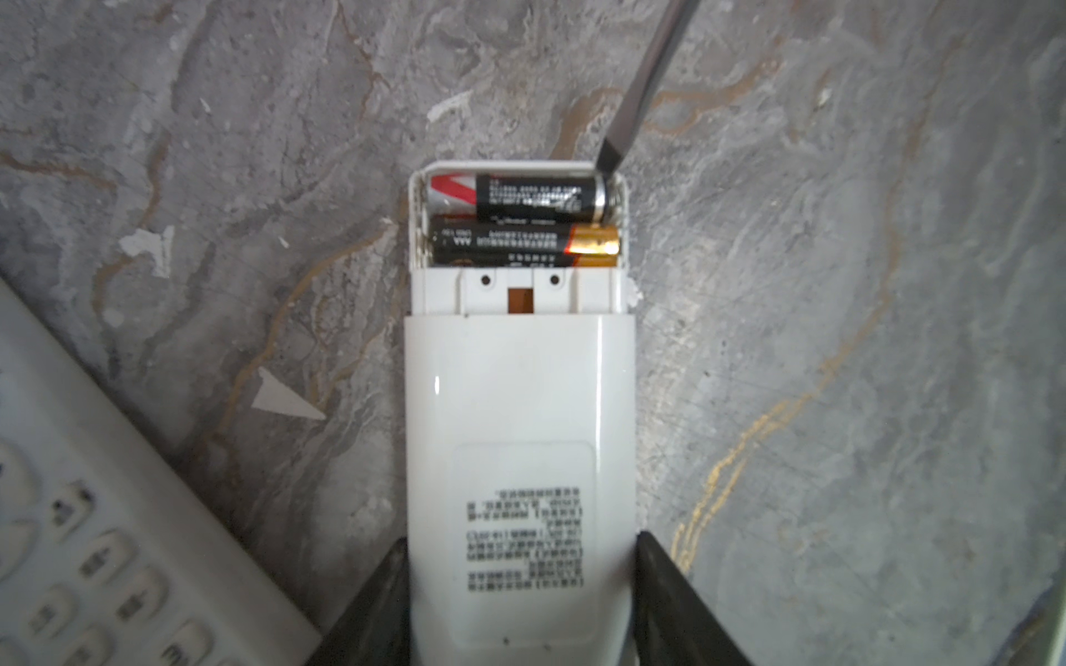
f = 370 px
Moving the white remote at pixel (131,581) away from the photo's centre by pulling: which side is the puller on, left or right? left
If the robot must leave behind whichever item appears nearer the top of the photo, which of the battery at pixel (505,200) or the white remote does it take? the white remote
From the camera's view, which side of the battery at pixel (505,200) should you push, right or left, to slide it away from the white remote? left
